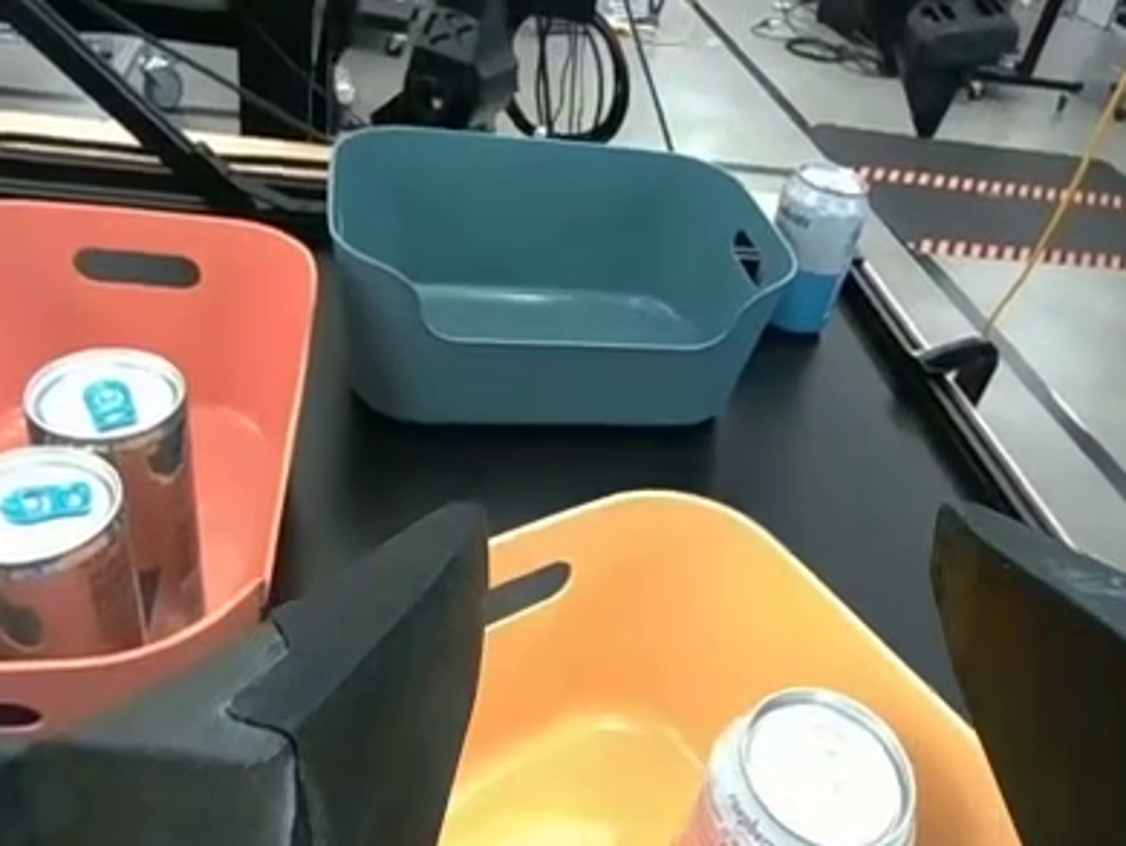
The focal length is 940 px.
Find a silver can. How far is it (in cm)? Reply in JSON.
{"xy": [108, 397], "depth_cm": 33.8}
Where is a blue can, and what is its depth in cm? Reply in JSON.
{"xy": [821, 217], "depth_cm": 67.7}
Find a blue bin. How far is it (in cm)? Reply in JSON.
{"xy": [564, 269], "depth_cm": 71.0}
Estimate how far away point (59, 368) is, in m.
0.341
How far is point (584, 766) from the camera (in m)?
0.401
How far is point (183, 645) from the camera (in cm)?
28.4
